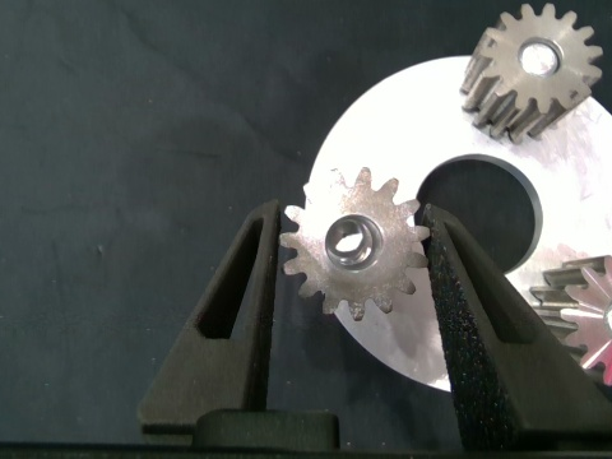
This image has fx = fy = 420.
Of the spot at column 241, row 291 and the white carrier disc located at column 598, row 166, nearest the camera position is the spot at column 241, row 291.
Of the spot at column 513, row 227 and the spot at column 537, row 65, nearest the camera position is the spot at column 537, row 65.
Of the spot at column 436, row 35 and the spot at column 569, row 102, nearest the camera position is the spot at column 569, row 102.
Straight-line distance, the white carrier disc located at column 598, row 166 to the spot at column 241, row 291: 15.1 cm.
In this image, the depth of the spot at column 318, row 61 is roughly 18.6 cm.
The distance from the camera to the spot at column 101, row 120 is 19.0 cm.
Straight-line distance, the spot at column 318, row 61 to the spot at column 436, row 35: 5.5 cm.
